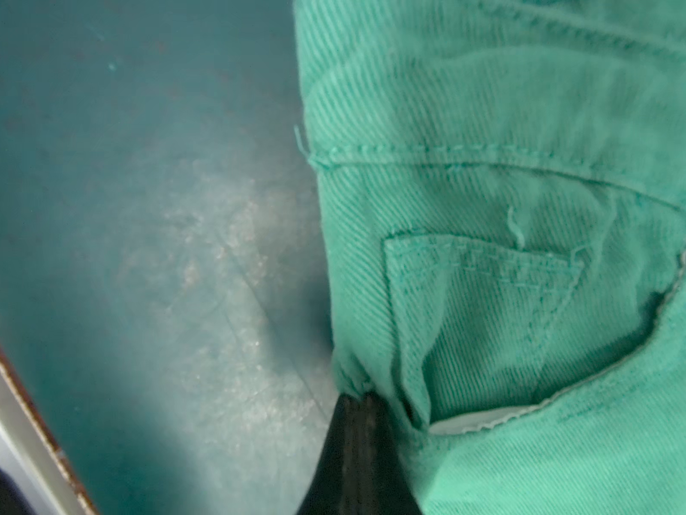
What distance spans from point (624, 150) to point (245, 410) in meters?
0.132

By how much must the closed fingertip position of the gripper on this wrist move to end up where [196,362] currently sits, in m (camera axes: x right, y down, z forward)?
(-0.053, -0.018, 0.001)

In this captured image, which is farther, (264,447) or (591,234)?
(264,447)

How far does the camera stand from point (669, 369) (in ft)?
0.264

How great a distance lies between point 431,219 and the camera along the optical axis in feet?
0.248

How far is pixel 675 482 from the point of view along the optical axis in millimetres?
88

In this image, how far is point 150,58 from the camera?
0.075m

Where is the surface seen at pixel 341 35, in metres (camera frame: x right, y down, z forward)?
(0.000, -0.050, 0.068)

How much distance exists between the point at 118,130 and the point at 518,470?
148 millimetres

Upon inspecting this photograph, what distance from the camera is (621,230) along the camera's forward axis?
7.3 cm

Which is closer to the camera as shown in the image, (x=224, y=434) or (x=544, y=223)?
(x=544, y=223)

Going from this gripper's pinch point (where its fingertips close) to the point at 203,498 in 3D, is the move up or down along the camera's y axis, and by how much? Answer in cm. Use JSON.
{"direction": "down", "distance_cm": 3.4}

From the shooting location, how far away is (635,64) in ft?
0.212

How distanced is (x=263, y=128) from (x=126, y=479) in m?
0.126

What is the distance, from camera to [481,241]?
2.99 inches

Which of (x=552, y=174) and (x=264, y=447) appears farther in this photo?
(x=264, y=447)

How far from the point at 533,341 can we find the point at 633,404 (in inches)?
1.51

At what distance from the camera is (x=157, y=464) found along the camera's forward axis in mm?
109

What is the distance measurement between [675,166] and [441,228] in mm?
62

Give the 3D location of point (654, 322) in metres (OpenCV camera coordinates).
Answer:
(0.092, 0.018, 0.079)

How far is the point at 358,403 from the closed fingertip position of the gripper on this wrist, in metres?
0.011

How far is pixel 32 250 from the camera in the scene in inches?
3.55

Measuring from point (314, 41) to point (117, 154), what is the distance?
0.196 ft

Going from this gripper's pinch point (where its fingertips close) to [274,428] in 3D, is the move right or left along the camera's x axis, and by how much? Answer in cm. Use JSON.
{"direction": "left", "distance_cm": 3.0}

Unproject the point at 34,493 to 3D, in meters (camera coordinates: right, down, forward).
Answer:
(-0.111, 0.080, 0.114)
